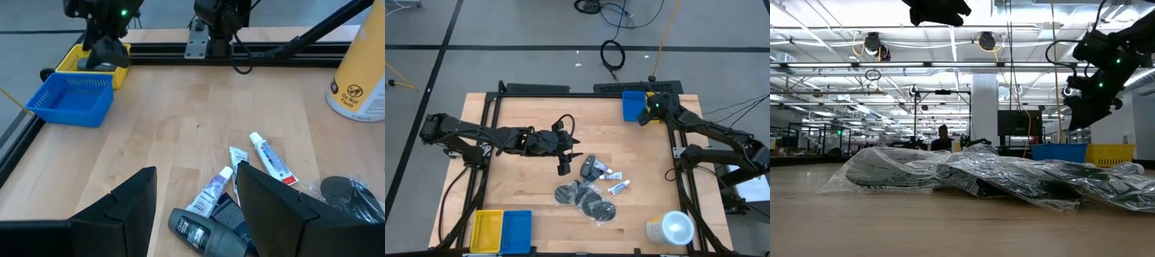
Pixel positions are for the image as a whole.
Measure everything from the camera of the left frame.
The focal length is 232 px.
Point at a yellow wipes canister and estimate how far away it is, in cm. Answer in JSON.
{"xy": [368, 64], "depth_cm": 34.5}
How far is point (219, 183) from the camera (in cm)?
34.5
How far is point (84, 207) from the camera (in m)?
0.37
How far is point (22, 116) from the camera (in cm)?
182.4
